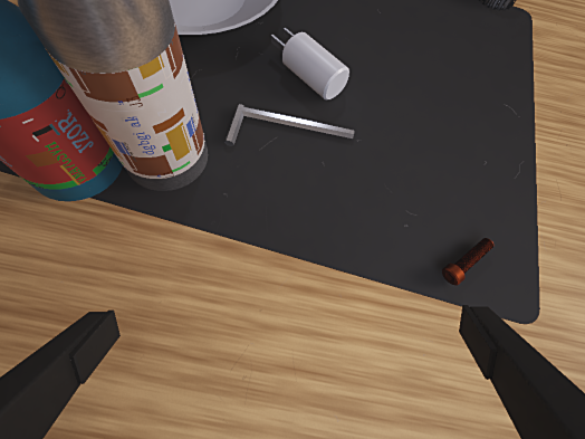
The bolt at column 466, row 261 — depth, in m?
Close to 0.21 m.

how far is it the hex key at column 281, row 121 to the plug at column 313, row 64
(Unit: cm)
Straight line: 5 cm.

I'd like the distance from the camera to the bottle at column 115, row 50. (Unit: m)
I'd say 0.13 m.

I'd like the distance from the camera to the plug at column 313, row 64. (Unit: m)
I'd say 0.25 m.

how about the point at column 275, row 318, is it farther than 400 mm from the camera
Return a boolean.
false

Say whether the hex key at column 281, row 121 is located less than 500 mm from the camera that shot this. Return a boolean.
true

